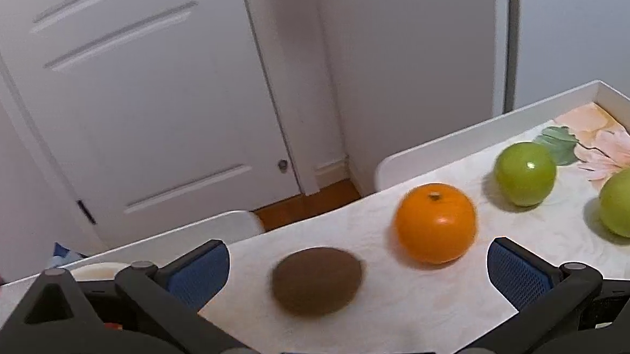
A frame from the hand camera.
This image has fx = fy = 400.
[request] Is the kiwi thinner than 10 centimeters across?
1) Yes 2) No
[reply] 1) Yes
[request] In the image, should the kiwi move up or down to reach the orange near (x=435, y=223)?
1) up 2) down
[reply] 1) up
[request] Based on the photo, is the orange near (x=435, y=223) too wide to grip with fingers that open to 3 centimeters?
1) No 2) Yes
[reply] 2) Yes
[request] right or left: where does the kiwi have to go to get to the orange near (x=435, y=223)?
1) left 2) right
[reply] 2) right
